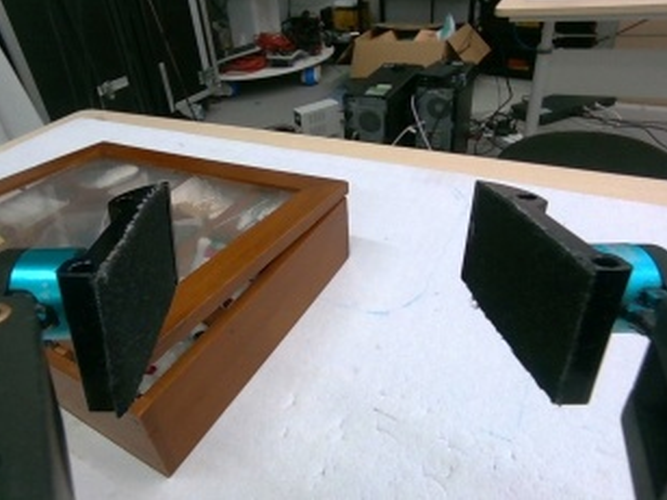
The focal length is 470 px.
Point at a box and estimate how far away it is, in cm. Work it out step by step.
Location: (397, 42)
Opposite edges: (353, 53), (480, 38)
Apparent size = sqrt((480 - 353)^2 + (53 - 38)^2) = 128 px
Physical size: about 67.4 cm
Distance = focal length * physical size / apparent size = 470 * 67.4 / 128 = 247.5 cm
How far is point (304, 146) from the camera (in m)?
0.558
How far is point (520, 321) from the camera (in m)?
0.091
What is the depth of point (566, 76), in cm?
158.0
